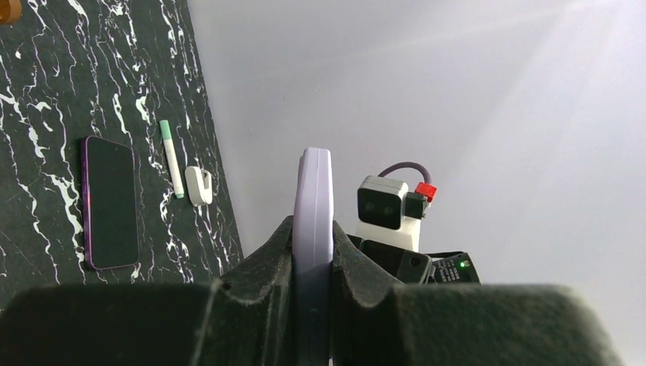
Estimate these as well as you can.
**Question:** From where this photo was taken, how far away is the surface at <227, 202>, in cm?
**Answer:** 70.5

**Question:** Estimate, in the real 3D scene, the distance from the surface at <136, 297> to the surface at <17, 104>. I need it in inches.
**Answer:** 14.8

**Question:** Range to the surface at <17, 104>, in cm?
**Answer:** 29.5

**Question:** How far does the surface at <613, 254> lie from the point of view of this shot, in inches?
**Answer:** 27.0

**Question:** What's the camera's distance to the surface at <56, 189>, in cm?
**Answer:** 31.6

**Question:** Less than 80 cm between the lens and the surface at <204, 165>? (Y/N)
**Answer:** Y

